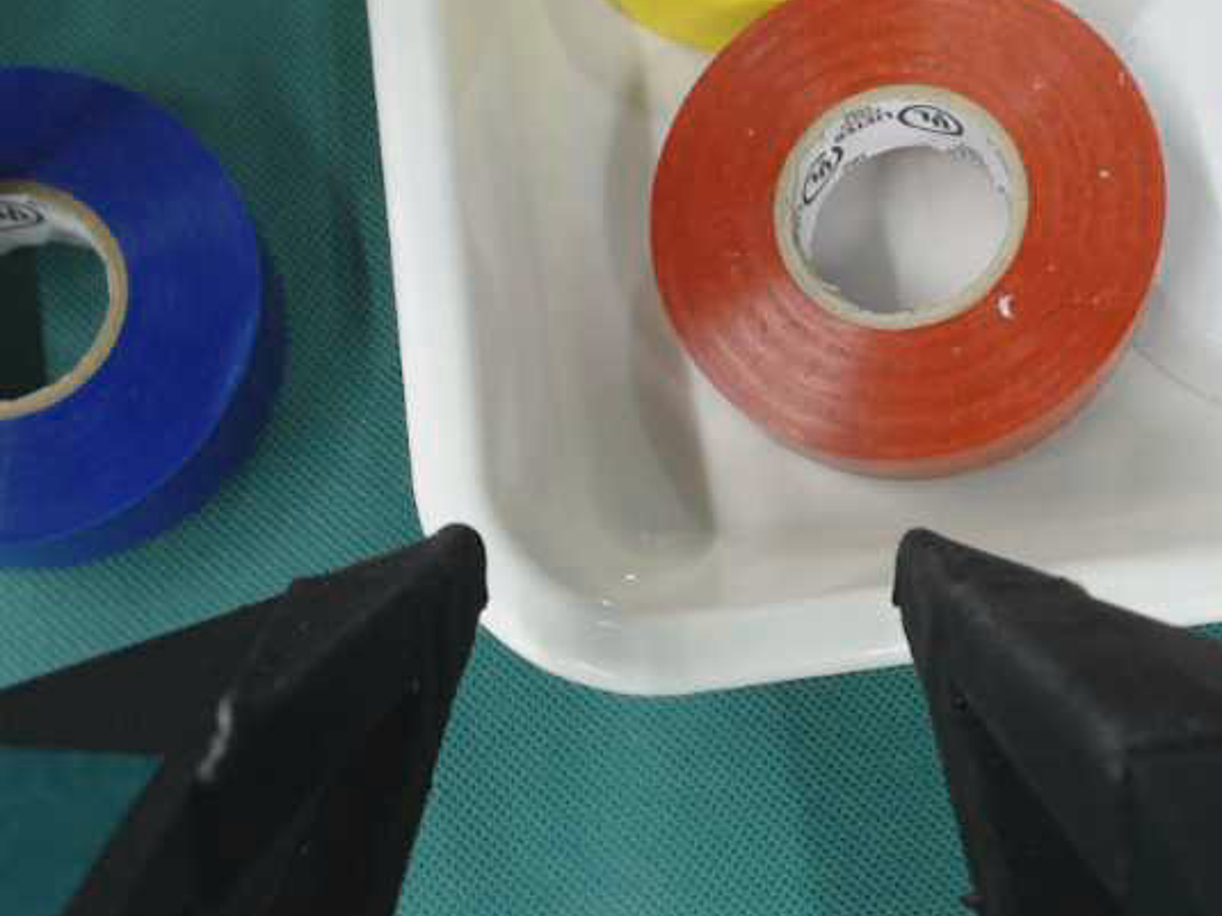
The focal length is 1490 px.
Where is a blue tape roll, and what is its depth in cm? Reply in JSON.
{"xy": [108, 458], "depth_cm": 21.0}
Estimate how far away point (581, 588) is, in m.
0.190
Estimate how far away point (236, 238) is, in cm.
21.5
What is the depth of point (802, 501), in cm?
23.2
